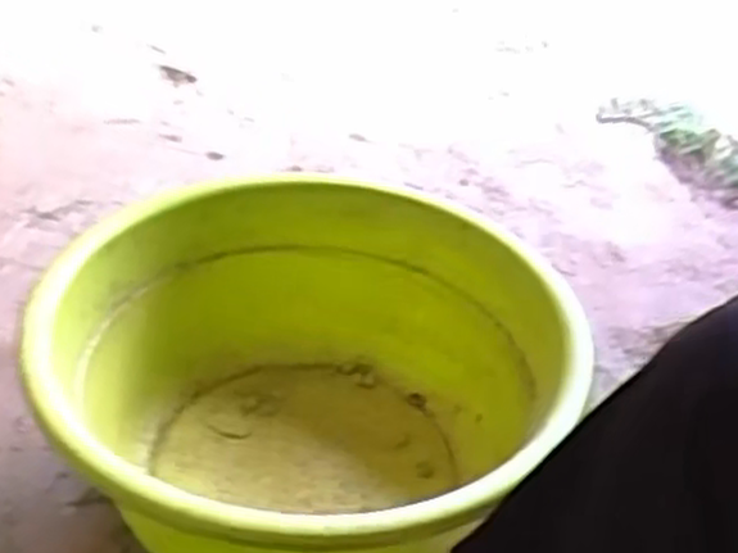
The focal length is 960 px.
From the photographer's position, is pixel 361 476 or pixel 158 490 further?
pixel 361 476

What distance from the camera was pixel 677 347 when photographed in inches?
16.30

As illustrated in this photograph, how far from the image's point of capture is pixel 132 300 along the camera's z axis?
908mm

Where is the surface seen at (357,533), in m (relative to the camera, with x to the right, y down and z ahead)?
(-0.007, 0.167, 0.623)

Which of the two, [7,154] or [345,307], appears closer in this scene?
[345,307]

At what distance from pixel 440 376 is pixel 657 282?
365mm

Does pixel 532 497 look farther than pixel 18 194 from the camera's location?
No

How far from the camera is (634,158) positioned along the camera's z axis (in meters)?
1.432

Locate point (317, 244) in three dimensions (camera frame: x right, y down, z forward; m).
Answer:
(-0.052, -0.032, 0.970)

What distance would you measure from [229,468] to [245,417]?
6.4 cm

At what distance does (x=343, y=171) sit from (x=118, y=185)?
353mm

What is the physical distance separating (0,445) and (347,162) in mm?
698

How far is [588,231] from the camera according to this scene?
4.134ft

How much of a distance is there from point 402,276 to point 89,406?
327 millimetres

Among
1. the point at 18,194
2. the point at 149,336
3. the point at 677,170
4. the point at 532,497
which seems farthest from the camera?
the point at 677,170

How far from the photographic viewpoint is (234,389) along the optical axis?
972mm

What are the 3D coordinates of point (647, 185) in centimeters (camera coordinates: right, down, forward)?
(40.2, -13.1, 137.8)

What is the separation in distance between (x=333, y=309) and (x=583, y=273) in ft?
1.182

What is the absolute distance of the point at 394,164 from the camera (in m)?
1.412

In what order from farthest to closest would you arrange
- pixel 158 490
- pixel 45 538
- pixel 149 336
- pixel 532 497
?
pixel 149 336
pixel 45 538
pixel 158 490
pixel 532 497

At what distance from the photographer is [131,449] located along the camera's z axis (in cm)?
91.3

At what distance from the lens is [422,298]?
0.975 m

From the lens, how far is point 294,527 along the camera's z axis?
62.2 centimetres
